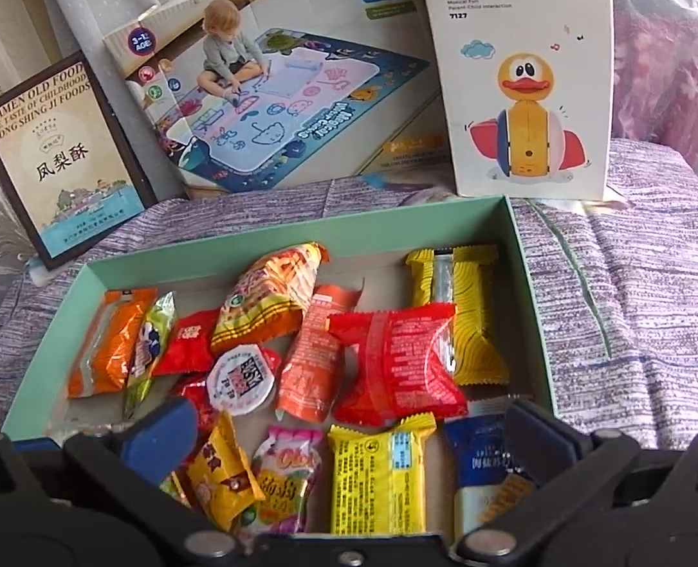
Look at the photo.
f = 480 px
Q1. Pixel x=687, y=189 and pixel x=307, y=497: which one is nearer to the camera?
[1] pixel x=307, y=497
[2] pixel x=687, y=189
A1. [1] pixel x=307, y=497

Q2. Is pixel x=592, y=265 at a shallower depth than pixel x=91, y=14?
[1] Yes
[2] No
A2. [1] Yes

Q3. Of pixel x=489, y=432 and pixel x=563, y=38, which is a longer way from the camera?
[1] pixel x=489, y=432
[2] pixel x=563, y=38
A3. [2] pixel x=563, y=38

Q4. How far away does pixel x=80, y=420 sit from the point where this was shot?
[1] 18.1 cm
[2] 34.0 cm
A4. [2] 34.0 cm

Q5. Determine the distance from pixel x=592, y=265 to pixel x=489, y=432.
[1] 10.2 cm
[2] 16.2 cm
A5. [2] 16.2 cm

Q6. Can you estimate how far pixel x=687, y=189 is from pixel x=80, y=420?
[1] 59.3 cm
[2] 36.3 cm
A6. [1] 59.3 cm

